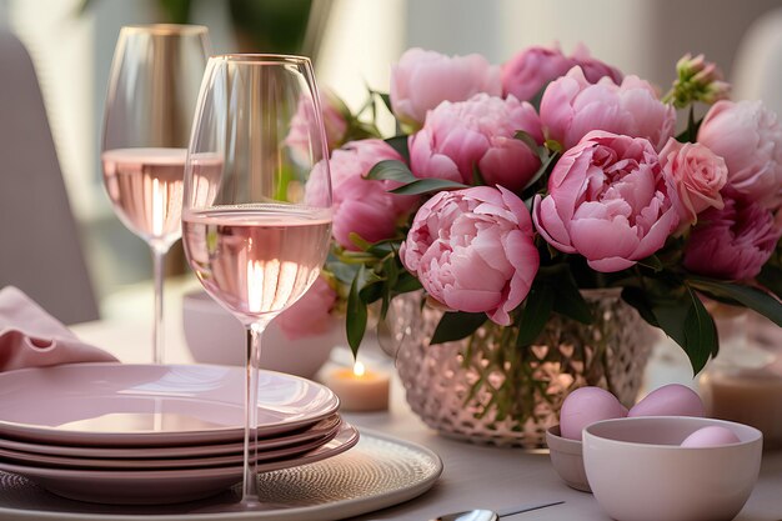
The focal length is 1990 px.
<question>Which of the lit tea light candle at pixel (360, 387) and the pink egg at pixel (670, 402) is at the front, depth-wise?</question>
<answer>pink egg</answer>
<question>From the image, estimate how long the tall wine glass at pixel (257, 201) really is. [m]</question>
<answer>0.268</answer>
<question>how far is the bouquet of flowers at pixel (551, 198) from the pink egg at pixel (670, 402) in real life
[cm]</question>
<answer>15.3</answer>
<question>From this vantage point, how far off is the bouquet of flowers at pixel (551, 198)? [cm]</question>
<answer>128.3</answer>
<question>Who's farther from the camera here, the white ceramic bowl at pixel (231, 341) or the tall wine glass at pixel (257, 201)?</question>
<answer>white ceramic bowl</answer>
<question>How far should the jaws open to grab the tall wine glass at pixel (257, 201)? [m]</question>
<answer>0.085</answer>
